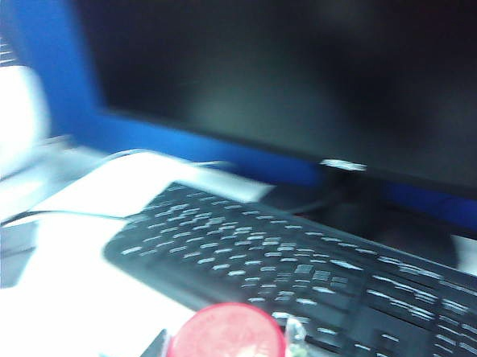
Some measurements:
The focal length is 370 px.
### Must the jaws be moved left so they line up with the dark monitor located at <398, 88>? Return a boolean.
False

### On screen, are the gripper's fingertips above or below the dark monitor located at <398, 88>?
Below

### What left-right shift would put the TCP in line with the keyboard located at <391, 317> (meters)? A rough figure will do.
right by 0.12

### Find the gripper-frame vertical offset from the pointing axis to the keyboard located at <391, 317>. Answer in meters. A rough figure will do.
down by 0.19

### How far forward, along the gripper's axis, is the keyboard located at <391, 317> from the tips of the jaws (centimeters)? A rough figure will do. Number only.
17

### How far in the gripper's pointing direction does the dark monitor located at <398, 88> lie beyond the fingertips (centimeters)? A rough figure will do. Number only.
22

